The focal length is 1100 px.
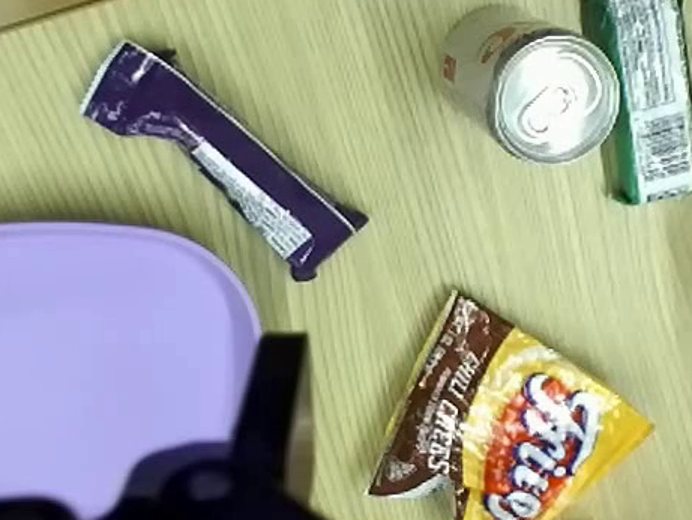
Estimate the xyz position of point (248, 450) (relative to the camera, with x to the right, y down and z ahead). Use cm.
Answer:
(-1.1, 2.2, 12.6)

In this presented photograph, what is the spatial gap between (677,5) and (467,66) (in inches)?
4.73

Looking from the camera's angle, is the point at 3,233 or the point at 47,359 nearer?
the point at 3,233

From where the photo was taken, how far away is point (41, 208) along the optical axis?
54.1cm

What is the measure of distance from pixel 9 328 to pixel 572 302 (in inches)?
11.54

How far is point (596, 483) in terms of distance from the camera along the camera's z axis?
630 mm

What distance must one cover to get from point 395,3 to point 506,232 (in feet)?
0.436

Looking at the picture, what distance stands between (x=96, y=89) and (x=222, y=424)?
7.45 inches

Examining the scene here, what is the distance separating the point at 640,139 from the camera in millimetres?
540

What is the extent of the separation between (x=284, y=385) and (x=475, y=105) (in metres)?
0.345

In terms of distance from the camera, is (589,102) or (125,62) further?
(125,62)

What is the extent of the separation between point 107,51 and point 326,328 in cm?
17.8

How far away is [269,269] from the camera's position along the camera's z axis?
0.565 metres

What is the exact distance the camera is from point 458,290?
576 mm

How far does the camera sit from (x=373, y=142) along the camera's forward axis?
1.804 ft

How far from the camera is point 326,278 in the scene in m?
0.571

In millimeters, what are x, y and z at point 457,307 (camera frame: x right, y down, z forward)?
(58, 25, 573)

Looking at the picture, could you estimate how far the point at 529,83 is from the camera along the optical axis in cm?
44.3

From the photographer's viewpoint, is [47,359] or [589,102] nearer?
[589,102]

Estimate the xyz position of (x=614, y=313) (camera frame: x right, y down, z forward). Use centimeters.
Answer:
(14.8, 2.9, 59.6)

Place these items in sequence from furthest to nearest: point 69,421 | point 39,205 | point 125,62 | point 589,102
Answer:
point 69,421 > point 39,205 > point 125,62 > point 589,102

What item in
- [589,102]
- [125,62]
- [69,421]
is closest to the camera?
[589,102]

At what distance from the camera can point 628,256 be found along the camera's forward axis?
0.586m
